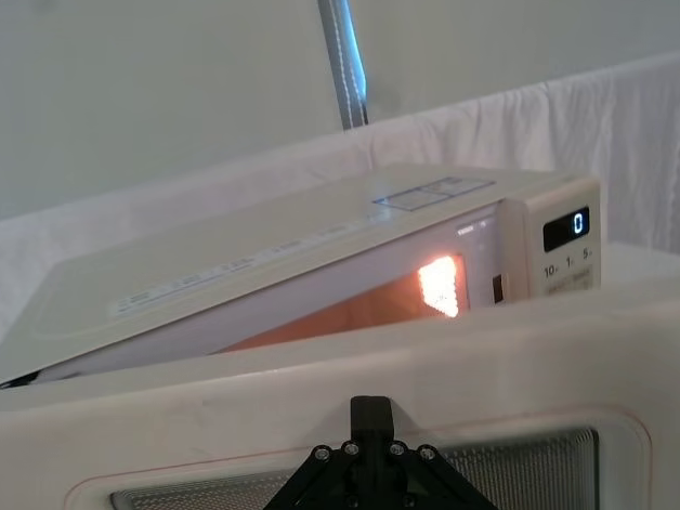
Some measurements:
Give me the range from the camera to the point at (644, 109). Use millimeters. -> About 829mm.
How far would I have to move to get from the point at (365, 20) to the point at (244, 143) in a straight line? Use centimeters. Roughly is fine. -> Roughly 34cm in a straight line.
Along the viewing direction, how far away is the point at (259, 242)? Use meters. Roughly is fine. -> Around 0.35m.
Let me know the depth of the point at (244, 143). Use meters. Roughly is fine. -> About 0.81m.
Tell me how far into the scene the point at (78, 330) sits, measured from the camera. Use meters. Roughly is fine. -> Roughly 0.25m from the viewpoint.
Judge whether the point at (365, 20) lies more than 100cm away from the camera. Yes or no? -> no
